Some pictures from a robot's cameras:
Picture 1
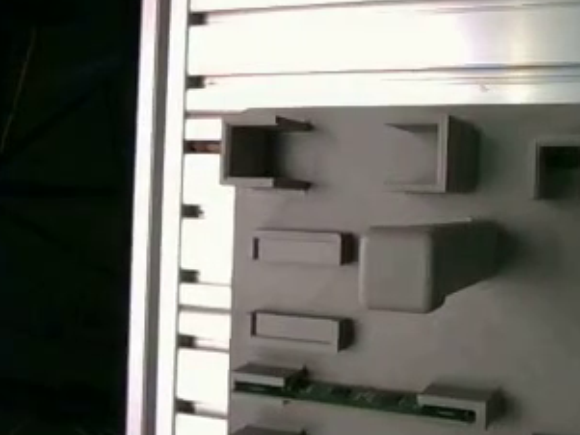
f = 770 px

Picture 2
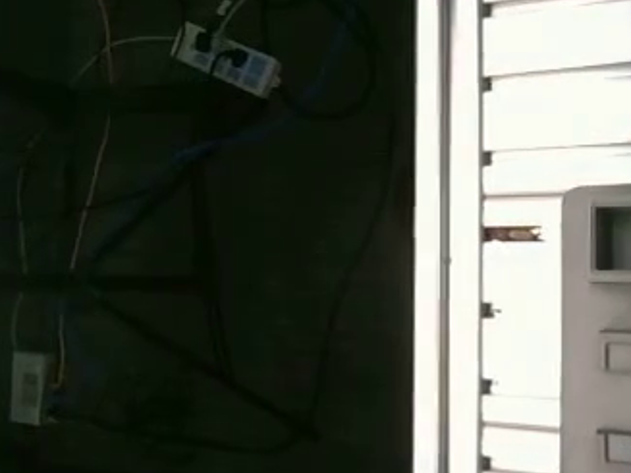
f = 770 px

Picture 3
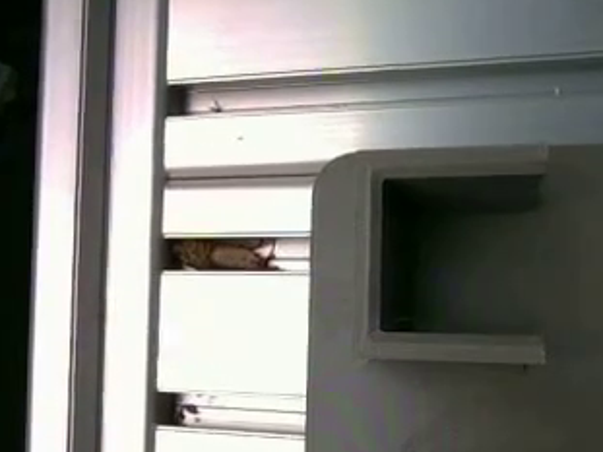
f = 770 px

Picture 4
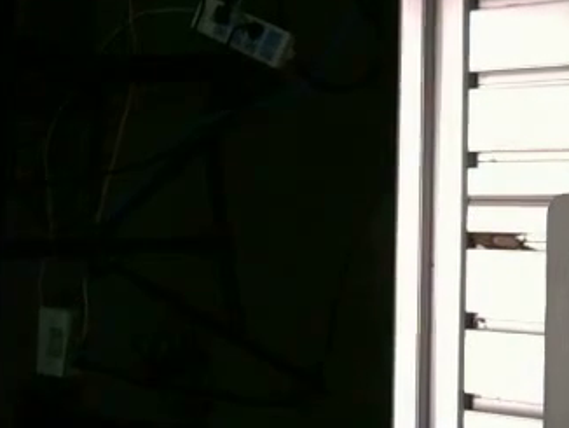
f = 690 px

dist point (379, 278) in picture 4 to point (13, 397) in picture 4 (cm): 79.9
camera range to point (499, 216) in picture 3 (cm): 16.1
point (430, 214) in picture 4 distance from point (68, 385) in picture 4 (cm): 121.3
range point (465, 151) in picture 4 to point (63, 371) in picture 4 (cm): 123.3
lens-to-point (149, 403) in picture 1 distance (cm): 44.0
